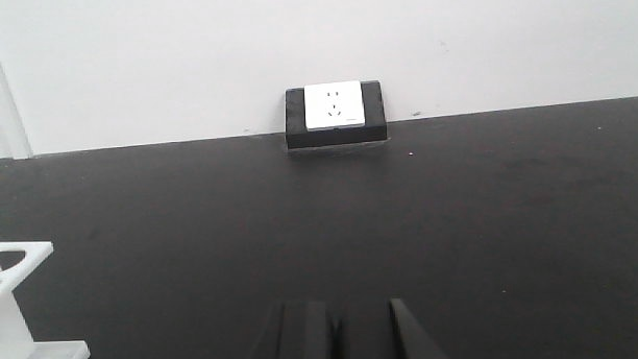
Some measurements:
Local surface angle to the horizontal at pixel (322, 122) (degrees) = 35 degrees
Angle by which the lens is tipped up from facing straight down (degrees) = 67 degrees
